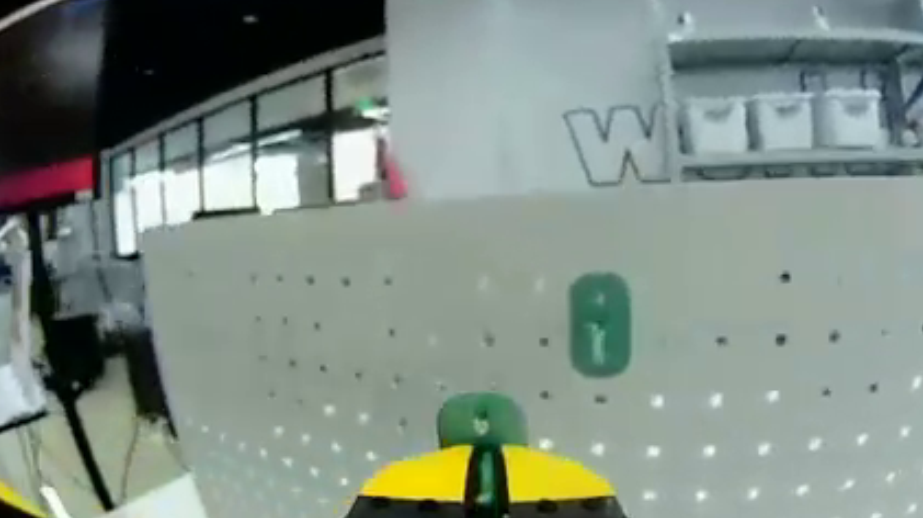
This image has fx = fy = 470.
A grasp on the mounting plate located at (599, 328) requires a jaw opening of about 26mm.
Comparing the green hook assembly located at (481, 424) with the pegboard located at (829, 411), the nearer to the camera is the green hook assembly.
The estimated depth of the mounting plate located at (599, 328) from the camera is 187mm.
